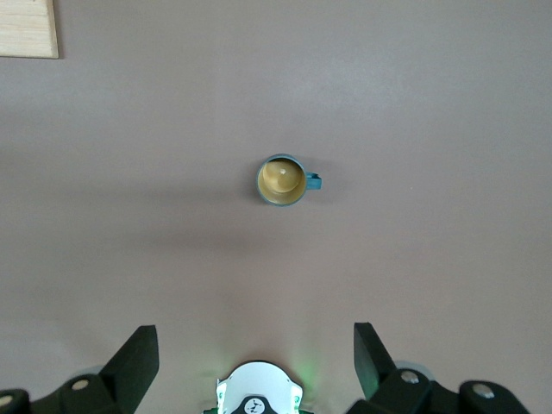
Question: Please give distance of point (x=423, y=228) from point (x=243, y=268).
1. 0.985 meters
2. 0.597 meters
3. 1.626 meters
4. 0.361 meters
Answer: 4

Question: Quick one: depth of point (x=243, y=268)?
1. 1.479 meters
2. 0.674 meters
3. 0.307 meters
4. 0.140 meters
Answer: 2

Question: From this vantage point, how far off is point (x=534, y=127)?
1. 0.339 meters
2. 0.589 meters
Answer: 2

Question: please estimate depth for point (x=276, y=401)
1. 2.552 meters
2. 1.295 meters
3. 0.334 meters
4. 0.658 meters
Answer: 4

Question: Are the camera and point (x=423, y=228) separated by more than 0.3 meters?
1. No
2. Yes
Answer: 2

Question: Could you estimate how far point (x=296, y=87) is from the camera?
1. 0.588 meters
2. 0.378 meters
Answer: 1

